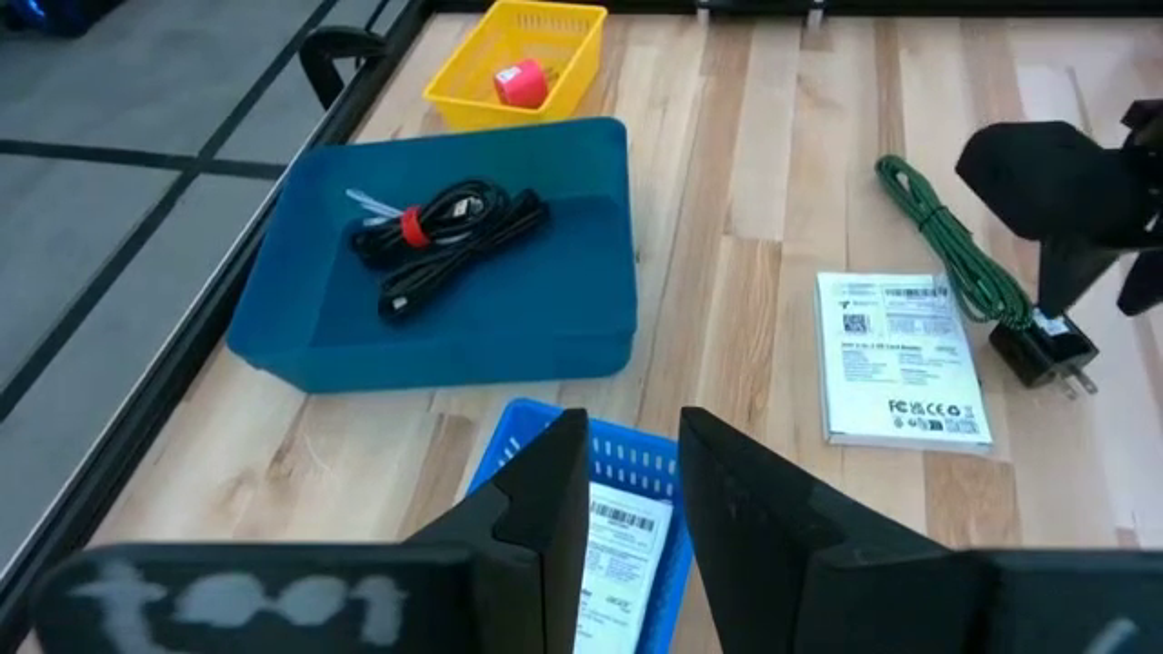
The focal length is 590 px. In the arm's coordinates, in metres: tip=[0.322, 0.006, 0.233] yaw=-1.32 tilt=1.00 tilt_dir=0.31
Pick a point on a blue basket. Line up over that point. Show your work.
Blue basket: at (631, 455)
Where the gripper would land: (650, 632)
Offset right in the image ~ -0.005 m
Offset up in the image ~ 0.085 m
Image right, in the arm's axes = (cos(yaw), sin(yaw)) = (cos(-1.32), sin(-1.32)) = (0.248, -0.969)
Image up, in the arm's axes = (-sin(yaw), cos(yaw)) = (0.969, 0.248)
Move = offset right * image right + offset up * image up = -0.005 * (0.248, -0.969) + 0.085 * (0.969, 0.248) = (0.081, 0.026) m
New position = tip + move = (0.322, 0.006) + (0.081, 0.026) = (0.403, 0.032) m
Distance to move = sqrt(0.081**2 + 0.026**2) = 0.085 m
Lined up before moving (within 0.02 m)? 0.085 >= 0.02, so no
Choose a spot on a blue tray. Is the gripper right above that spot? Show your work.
Blue tray: at (518, 342)
Where the gripper would land: (650, 632)
Offset right in the image ~ -0.069 m
Offset up in the image ~ 0.155 m
Image right, in the arm's axes = (cos(yaw), sin(yaw)) = (cos(-1.32), sin(-1.32)) = (0.248, -0.969)
Image up, in the arm's axes = (-sin(yaw), cos(yaw)) = (0.969, 0.248)
Move = offset right * image right + offset up * image up = -0.069 * (0.248, -0.969) + 0.155 * (0.969, 0.248) = (0.133, 0.105) m
New position = tip + move = (0.322, 0.006) + (0.133, 0.105) = (0.455, 0.111) m
Distance to move = sqrt(0.133**2 + 0.105**2) = 0.169 m
Lined up (within 0.02 m)? 0.169 >= 0.02, so no
